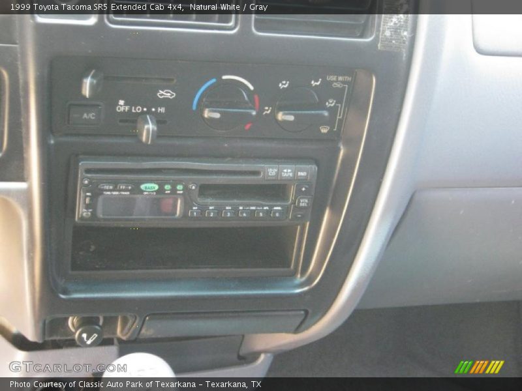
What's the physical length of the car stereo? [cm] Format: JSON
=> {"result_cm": 18}
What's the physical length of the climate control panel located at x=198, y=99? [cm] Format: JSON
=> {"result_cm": 22}
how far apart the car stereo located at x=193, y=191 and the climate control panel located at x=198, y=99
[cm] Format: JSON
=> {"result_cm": 7}
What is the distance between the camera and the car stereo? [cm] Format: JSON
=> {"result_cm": 84}
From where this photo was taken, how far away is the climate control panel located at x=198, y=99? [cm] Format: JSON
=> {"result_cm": 81}
